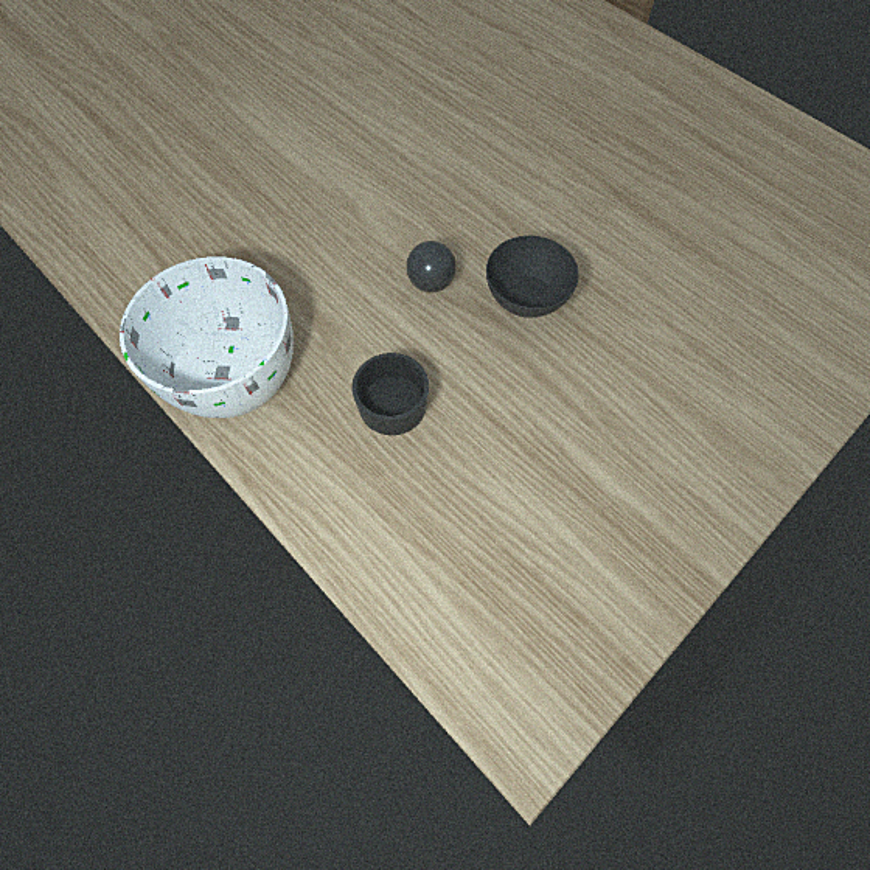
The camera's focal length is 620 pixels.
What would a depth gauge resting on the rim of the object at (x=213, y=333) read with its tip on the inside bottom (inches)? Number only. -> 3
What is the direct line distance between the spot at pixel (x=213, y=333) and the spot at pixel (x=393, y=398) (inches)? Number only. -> 8
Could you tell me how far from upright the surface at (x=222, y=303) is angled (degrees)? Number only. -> 18
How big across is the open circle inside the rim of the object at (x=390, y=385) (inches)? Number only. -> 3
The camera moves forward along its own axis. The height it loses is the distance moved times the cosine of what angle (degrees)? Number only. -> 25
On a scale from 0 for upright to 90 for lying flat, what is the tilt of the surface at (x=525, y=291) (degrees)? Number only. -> 90
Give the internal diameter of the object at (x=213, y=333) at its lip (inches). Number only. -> 6
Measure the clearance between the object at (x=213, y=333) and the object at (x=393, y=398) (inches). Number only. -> 3
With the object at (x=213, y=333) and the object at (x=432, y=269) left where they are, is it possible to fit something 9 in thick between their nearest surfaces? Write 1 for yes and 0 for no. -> 0
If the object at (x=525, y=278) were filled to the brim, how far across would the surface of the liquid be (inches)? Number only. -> 4
